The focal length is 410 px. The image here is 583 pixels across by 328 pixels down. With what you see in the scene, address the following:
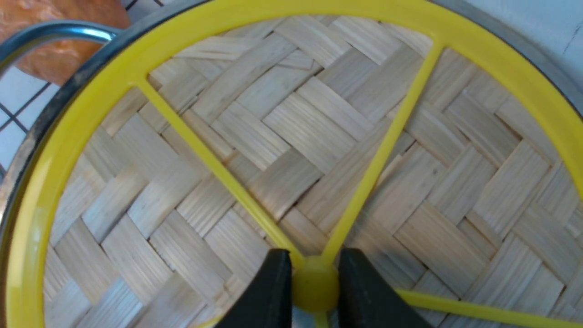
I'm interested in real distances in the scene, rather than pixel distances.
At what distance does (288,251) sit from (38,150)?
0.11 metres

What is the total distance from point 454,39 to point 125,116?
0.435 feet

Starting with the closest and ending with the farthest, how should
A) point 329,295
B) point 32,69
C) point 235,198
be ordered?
point 329,295
point 235,198
point 32,69

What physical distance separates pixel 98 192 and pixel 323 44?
0.340ft

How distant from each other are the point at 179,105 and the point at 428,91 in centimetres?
9.6

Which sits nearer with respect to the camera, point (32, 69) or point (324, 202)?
point (324, 202)

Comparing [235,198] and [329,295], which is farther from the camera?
[235,198]

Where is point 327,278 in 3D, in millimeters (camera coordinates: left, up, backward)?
(-7, -28, -110)

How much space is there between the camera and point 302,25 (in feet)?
0.56

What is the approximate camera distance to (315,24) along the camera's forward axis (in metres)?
0.17

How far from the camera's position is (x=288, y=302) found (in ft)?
0.33

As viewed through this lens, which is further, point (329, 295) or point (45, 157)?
point (45, 157)

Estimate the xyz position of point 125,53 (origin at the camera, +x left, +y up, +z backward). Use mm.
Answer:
(73, 50, -175)

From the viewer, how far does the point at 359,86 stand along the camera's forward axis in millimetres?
158

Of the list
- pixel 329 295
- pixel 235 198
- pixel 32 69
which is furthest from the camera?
pixel 32 69

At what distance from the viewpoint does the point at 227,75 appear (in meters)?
0.17

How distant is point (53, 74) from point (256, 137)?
0.16m

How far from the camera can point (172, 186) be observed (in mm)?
151

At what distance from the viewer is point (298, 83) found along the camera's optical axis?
160mm

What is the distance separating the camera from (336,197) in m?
0.14

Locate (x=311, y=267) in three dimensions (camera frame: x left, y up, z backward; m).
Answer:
(-0.003, -0.026, -0.113)

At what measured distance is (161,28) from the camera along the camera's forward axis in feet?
0.58

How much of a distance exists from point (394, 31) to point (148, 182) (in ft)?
0.37
